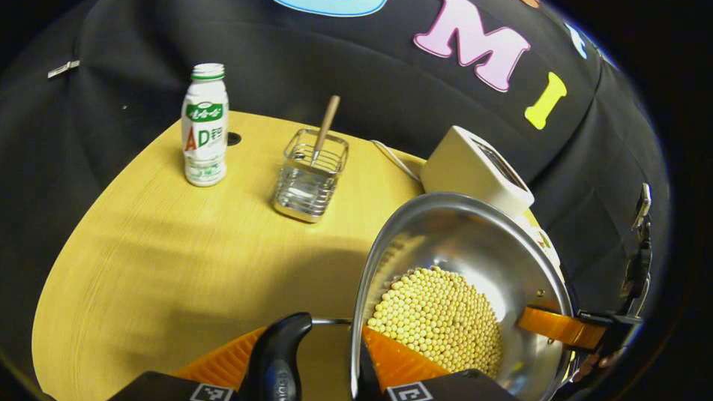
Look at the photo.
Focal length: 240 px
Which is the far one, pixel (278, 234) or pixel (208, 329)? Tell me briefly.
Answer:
Probably pixel (278, 234).
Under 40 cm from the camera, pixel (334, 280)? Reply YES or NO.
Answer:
YES.
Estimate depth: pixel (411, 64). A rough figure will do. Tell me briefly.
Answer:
Approximately 55 cm.
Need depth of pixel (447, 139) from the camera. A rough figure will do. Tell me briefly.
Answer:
Depth: 49 cm.
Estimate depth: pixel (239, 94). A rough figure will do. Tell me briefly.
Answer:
That's 52 cm.
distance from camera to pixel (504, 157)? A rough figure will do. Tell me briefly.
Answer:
It's about 83 cm away.
